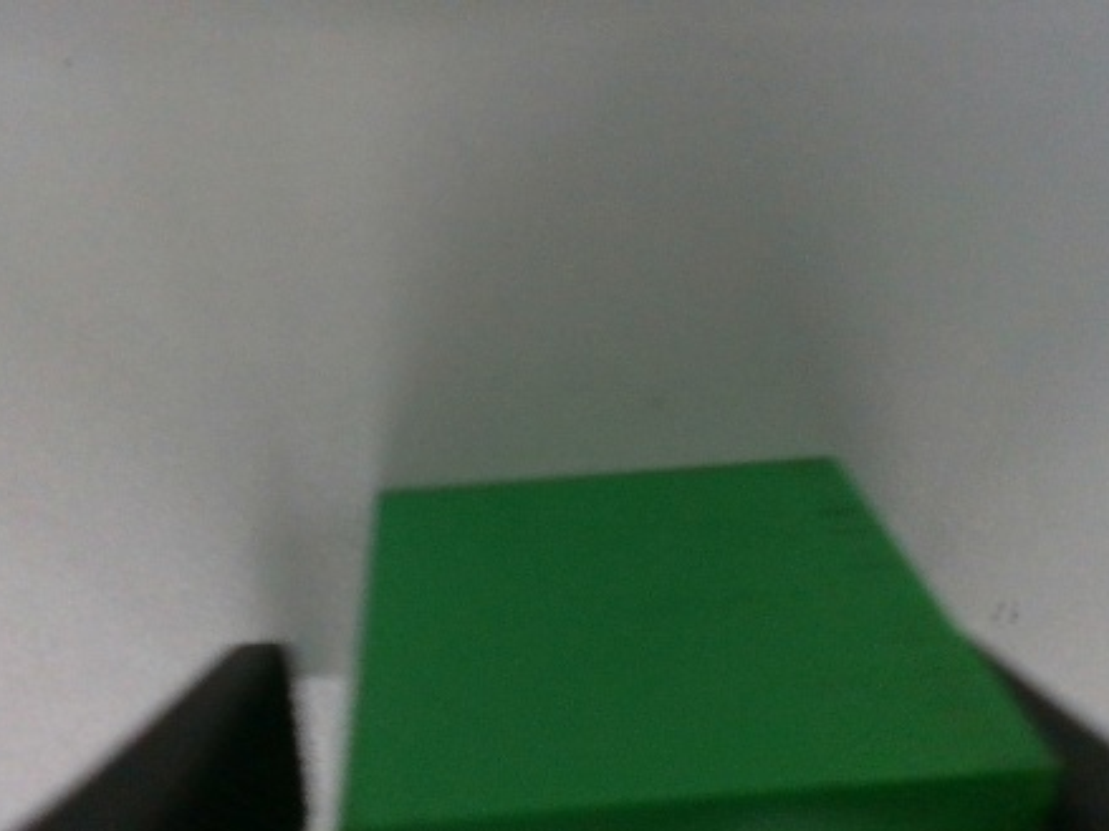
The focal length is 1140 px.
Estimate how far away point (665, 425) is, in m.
0.114
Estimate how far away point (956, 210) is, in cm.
10.9
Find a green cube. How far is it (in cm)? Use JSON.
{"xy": [680, 660], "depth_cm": 8.8}
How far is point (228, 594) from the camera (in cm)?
11.7
